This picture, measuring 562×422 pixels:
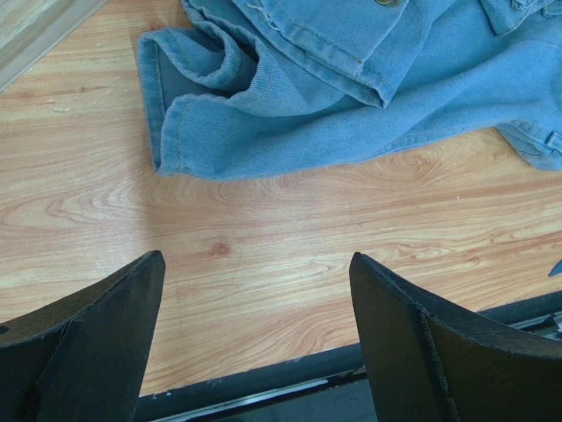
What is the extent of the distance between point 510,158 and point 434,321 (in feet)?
1.225

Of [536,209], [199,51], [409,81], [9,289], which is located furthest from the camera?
[536,209]

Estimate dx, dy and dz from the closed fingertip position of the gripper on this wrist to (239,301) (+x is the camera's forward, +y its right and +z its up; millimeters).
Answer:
(180, -27, -58)

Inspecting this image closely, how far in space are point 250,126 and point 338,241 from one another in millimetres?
130

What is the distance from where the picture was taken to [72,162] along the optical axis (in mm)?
273

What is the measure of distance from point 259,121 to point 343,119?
0.065 m

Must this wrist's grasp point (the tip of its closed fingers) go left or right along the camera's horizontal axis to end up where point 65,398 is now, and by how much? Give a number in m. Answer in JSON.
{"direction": "left", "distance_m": 0.033}

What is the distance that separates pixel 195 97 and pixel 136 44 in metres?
0.077

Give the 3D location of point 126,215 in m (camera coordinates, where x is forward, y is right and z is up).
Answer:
(0.289, -0.121, -0.004)

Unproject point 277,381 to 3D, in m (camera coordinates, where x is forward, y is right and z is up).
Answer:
(0.364, -0.004, -0.164)

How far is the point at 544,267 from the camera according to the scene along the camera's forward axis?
0.427 meters

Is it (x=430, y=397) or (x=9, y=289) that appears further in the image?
(x=9, y=289)

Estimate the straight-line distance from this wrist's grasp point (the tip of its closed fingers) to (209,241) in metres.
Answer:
0.171

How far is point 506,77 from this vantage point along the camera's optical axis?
0.345 metres

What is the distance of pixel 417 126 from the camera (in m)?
0.336

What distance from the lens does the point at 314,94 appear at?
0.290 meters

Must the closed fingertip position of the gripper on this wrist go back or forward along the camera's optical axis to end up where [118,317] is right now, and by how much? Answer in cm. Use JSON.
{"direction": "back", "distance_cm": 5.1}

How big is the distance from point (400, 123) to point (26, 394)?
0.979 ft

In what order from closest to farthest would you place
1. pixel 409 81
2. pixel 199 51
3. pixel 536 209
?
pixel 199 51 → pixel 409 81 → pixel 536 209

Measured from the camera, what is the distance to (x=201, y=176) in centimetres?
27.6

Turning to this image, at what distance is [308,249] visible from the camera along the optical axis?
340mm

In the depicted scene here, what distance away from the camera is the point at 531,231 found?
41.4 centimetres

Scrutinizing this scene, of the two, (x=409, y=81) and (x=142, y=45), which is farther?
(x=409, y=81)

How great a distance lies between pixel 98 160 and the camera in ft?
0.911

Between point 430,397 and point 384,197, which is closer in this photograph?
point 430,397

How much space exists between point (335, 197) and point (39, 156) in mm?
237

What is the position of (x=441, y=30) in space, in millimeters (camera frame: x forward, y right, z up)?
(327, 134, 152)
